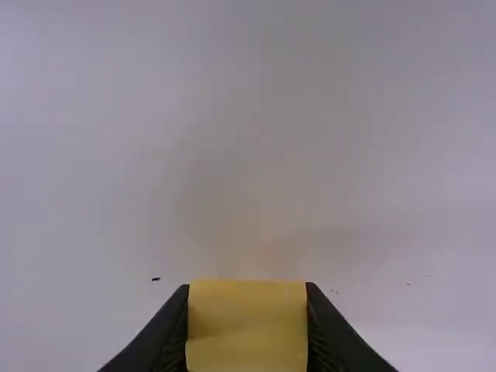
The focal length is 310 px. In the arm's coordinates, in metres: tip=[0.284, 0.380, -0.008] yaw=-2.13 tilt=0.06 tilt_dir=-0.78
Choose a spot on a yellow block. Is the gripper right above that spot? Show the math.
Yellow block: pixel (246, 325)
Spot straight below the gripper: (251, 301)
Error right in the image ≈ -0.002 m
Error up in the image ≈ 0.005 m (as if seen from straight overhead; perspective puts the point's pixel below the landing spot)
Image right, in the arm's axes = (cos(yaw), sin(yaw)) = (cos(-2.13), sin(-2.13)) = (-0.531, -0.848)
Image up, in the arm's axes = (-sin(yaw), cos(yaw)) = (0.848, -0.531)
Move = error right × image right + error up × image up = -0.002 × (-0.531, -0.848) + 0.005 × (0.848, -0.531) = (0.005, -0.001) m
Goal = tip + move = (0.284, 0.380) + (0.005, -0.001) = (0.289, 0.379) m
Distance to move = √(0.005² + (-0.001)²) = 0.005 m
Lined up (within 0.02 m)? 0.005 < 0.02, so yes
